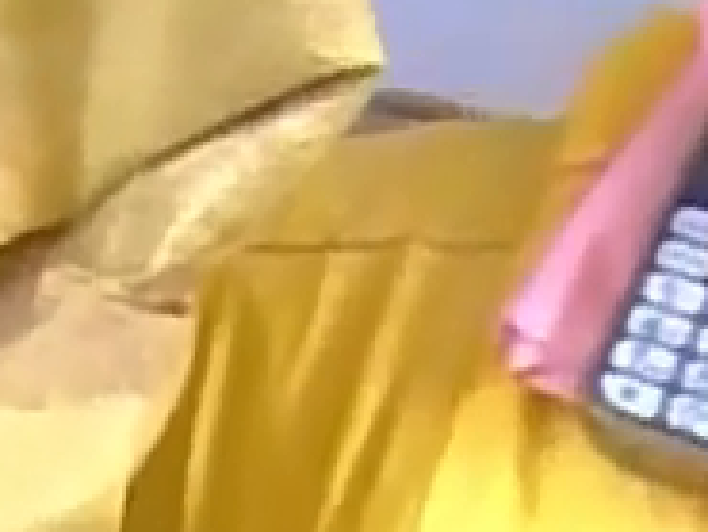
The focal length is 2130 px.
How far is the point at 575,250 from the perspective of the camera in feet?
1.775

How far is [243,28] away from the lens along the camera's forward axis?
438 millimetres

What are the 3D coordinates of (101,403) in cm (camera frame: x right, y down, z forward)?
(-5.2, 2.8, 44.8)

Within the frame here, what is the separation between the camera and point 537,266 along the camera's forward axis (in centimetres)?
53.7

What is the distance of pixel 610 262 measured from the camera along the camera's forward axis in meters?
0.534

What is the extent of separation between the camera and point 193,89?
45.4 centimetres

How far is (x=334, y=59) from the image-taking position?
1.441 feet

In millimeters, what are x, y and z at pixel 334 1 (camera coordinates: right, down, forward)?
(-4, -53, 426)

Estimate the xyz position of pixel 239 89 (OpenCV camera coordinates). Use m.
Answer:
(-0.024, -0.037, 0.452)

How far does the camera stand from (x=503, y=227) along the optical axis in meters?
0.562

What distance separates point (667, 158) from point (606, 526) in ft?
0.363

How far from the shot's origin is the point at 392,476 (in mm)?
516

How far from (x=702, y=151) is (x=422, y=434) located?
104 millimetres

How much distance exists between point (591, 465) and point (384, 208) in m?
0.098

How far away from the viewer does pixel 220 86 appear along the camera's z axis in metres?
0.451

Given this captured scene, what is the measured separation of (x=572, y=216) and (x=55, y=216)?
0.140 m

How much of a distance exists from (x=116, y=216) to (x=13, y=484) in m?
0.074
